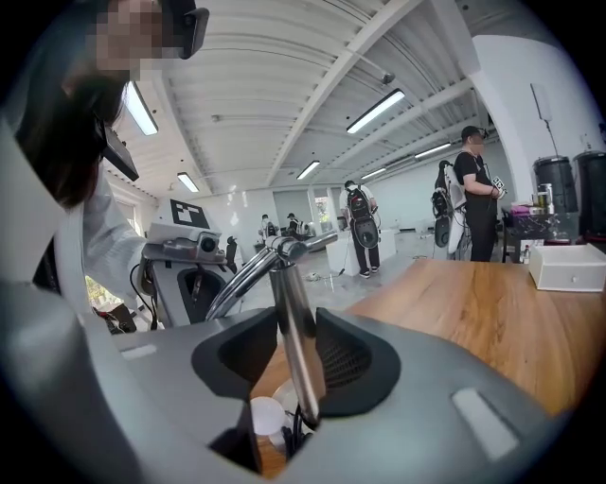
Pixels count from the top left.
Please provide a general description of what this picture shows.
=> The picture shows a wide-angle view past a grey gripper and a shiny metal post beside a wooden tabletop, with several people standing in a large white room.
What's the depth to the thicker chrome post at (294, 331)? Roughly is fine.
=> 0.1 m
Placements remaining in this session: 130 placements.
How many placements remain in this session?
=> There are 130 placements remaining in this session.
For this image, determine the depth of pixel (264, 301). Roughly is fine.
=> 2.4 m
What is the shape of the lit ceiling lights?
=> Long and rectangular
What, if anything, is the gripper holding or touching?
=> A shiny metal post is positioned between the dark jaws of the gripper.
